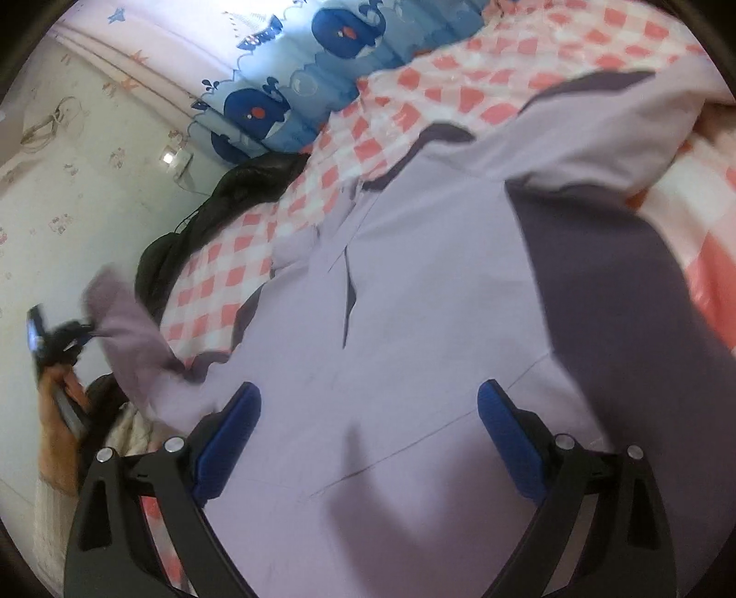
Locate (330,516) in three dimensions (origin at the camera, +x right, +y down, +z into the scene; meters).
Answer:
(-0.025, 0.134, 0.145)

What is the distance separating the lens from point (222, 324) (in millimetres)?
586

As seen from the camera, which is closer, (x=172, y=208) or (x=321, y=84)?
(x=321, y=84)

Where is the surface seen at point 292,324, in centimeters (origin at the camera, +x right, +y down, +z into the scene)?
(-9.0, 2.0, 32.5)

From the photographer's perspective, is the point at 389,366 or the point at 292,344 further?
the point at 292,344

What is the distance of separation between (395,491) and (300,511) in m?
0.084

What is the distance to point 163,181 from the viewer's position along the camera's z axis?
91.4 cm

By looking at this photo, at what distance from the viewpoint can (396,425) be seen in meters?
0.156

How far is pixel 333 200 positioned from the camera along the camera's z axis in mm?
522

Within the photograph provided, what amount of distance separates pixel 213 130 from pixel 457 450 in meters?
1.090

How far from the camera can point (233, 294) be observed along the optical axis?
24.32 inches

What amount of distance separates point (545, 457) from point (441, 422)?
0.259 ft

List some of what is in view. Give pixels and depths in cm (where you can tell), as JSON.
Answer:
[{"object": "lilac garment", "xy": [414, 299], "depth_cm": 19.5}, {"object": "checked sheet", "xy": [483, 69]}, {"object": "wall", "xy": [69, 198]}]

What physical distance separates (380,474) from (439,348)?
0.082 m

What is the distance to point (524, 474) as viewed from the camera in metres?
0.066

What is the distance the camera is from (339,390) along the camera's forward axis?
0.204 metres

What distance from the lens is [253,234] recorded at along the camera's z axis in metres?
0.722

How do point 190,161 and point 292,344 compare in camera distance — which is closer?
point 292,344
